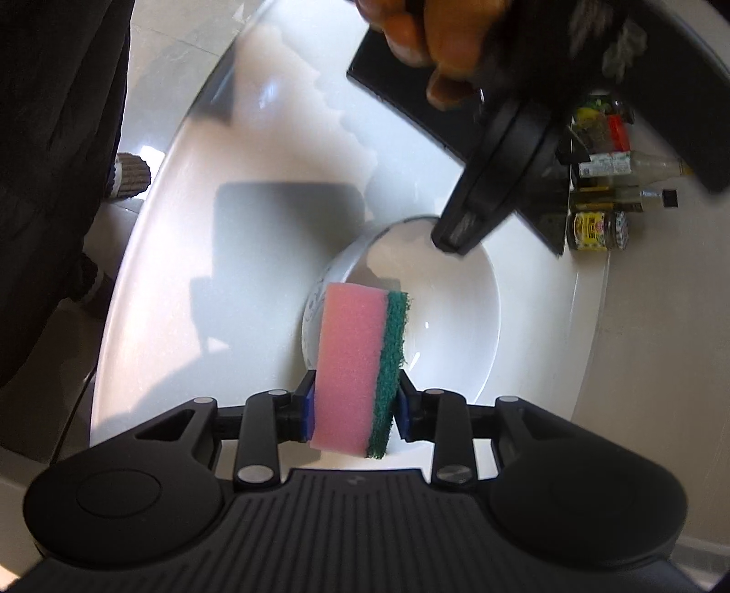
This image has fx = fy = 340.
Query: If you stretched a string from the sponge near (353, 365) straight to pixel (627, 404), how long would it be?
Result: 53.0 centimetres.
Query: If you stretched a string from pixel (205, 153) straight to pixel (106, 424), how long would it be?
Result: 20.3 centimetres.
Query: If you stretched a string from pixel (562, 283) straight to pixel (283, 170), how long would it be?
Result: 46.9 centimetres.
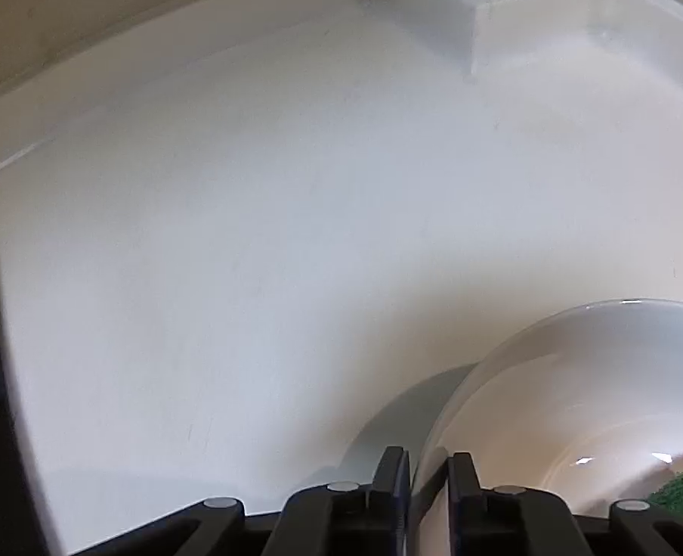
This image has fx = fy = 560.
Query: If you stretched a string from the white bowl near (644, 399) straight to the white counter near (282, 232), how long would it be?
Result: 20.2 centimetres.
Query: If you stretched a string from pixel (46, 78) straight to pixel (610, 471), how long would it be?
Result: 44.5 centimetres.
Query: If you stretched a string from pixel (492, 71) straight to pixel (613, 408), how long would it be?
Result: 28.9 centimetres.
